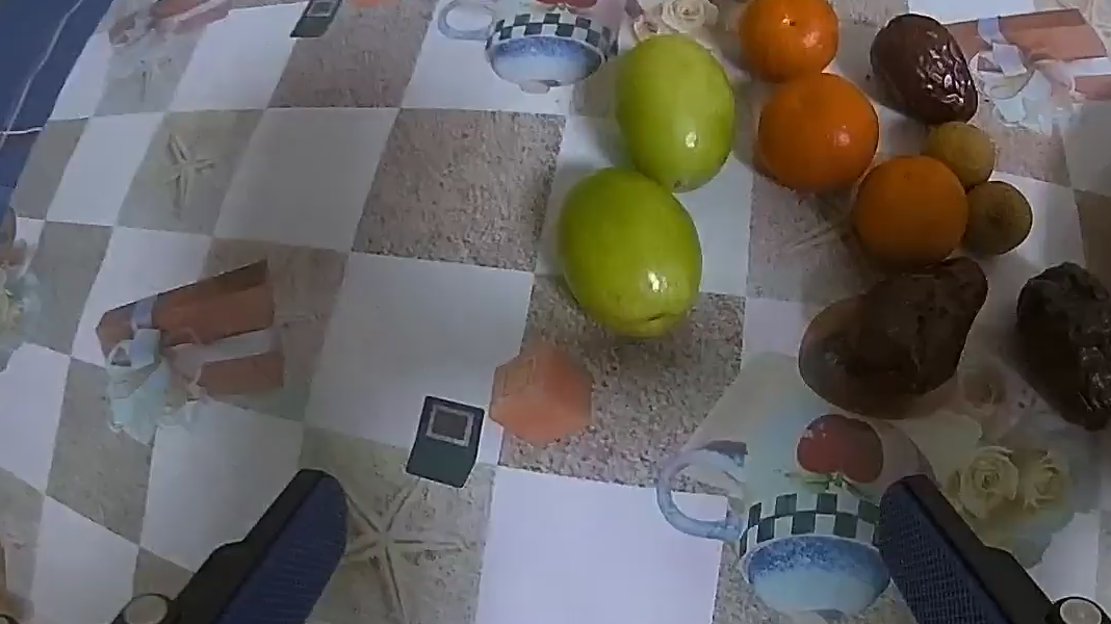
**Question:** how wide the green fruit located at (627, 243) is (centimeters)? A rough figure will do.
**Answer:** 5 centimetres

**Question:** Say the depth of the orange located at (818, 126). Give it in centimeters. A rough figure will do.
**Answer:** 18 centimetres

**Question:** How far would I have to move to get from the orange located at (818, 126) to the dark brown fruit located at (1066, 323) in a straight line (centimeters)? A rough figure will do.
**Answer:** 10 centimetres

